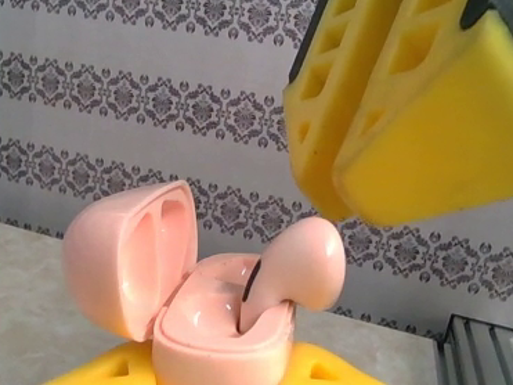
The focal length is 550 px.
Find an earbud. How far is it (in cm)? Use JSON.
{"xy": [300, 267], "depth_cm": 8.1}
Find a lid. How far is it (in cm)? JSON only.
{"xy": [132, 244], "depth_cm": 8.3}
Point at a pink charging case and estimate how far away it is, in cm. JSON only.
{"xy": [137, 279], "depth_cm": 8.3}
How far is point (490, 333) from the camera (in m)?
0.667
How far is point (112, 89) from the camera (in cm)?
77.5
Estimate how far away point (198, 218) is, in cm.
78.1
